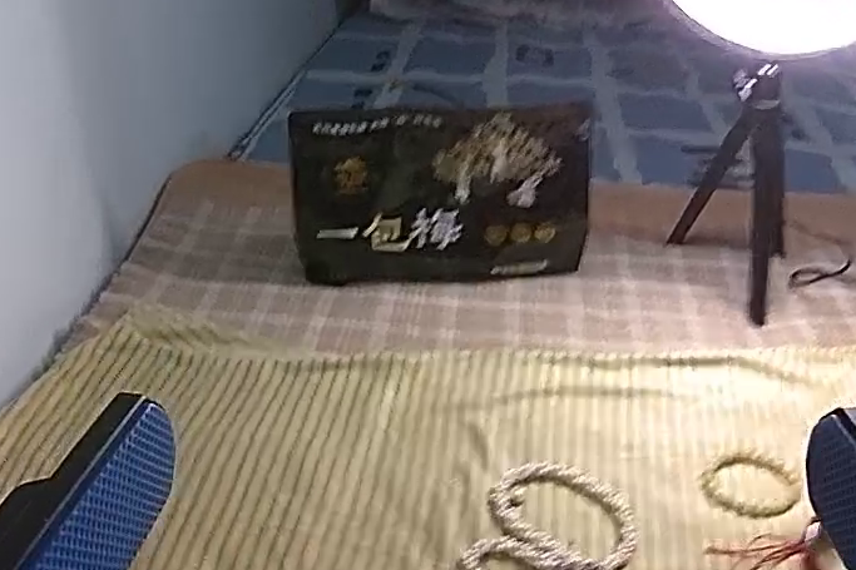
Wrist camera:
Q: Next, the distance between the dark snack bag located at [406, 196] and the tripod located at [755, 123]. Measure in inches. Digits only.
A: 11.1
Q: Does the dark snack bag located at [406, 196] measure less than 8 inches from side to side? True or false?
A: true
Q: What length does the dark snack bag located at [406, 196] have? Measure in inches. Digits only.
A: 9.3
